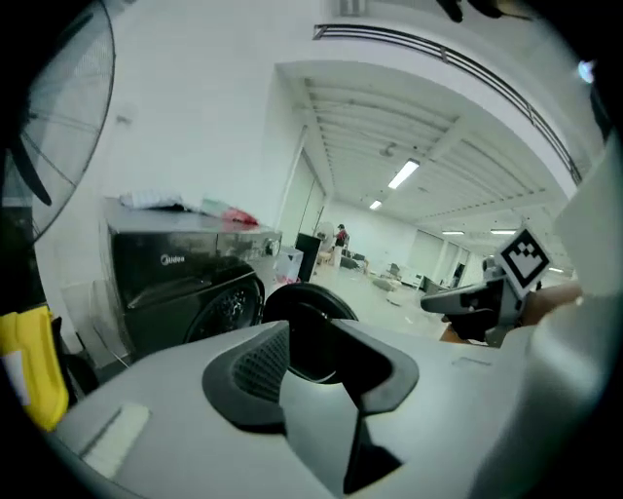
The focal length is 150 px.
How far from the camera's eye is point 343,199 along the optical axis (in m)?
5.056

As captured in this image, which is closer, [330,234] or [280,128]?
[280,128]

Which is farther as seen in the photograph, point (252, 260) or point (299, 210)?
point (299, 210)

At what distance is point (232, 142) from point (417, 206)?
4301 millimetres

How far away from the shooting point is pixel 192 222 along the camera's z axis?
286 mm

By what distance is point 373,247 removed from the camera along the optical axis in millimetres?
5013

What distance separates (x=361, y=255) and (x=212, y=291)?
520.8 centimetres

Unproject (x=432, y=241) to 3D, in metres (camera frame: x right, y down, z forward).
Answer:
(4.591, -0.291, 4.574)

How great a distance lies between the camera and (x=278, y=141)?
1.386 metres

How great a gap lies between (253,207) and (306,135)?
1.399 metres

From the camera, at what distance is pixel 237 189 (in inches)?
43.83

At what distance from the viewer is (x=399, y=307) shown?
289.9 cm

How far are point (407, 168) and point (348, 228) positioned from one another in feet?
11.194

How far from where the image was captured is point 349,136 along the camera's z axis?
6.446ft

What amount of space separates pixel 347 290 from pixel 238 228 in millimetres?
3057

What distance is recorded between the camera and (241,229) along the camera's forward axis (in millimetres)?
401

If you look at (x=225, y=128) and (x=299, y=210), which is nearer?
(x=225, y=128)

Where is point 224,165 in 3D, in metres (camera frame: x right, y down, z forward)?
(-0.625, -0.610, 0.894)

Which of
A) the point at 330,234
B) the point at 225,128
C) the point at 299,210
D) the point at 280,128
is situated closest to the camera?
the point at 225,128

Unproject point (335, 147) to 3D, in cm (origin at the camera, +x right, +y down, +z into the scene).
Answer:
(46.5, -188.6, 239.4)

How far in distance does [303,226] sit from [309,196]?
0.751m

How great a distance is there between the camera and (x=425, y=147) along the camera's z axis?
1.475m

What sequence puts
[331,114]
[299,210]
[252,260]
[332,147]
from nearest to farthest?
[252,260] < [331,114] < [332,147] < [299,210]
